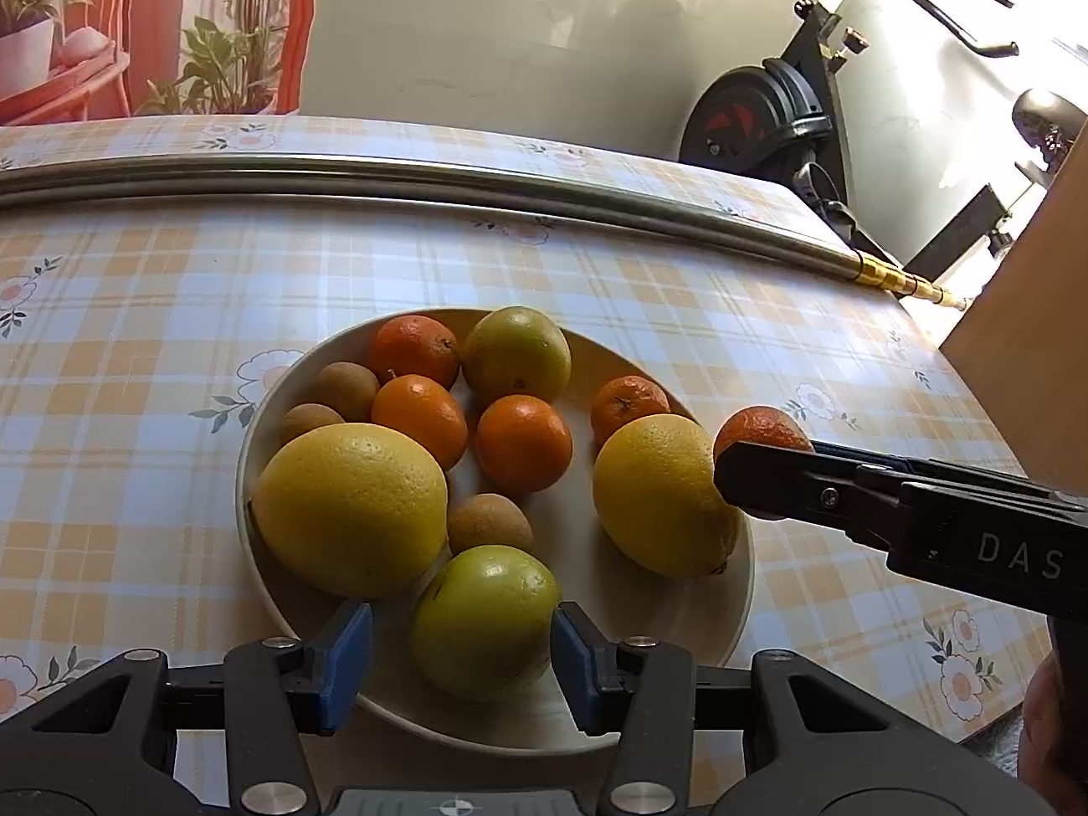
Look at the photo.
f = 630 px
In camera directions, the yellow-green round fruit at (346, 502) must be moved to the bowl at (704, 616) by 12.4cm to the right, 4.6cm down and 4.3cm forward.
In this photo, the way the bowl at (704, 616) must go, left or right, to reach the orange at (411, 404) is left.
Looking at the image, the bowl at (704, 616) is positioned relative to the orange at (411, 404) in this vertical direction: down.
